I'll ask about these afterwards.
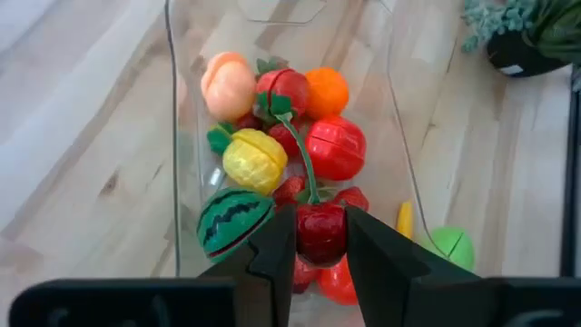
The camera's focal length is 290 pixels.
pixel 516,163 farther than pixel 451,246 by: 9.8 centimeters
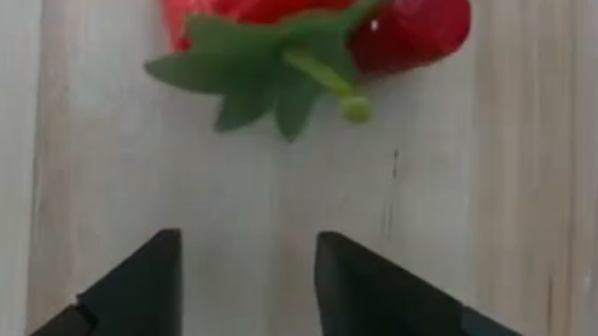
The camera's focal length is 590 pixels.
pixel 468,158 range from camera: 13.3 centimeters
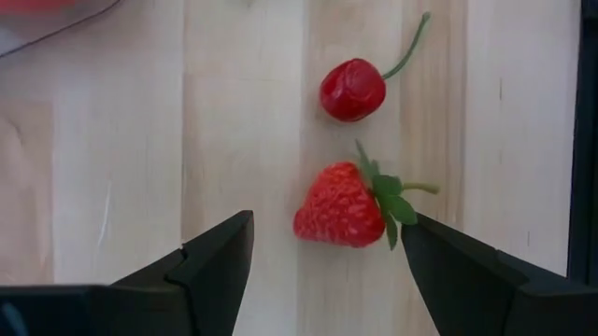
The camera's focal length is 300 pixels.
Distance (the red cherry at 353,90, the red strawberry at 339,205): 4.1 centimeters
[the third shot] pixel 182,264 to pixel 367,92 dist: 8.2 centimeters
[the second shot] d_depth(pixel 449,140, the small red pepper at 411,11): 2.5 centimeters
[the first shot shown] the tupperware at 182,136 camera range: 27.6 centimeters
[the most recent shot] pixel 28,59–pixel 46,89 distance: 1.1 centimeters
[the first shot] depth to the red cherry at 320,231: 9.7 centimeters
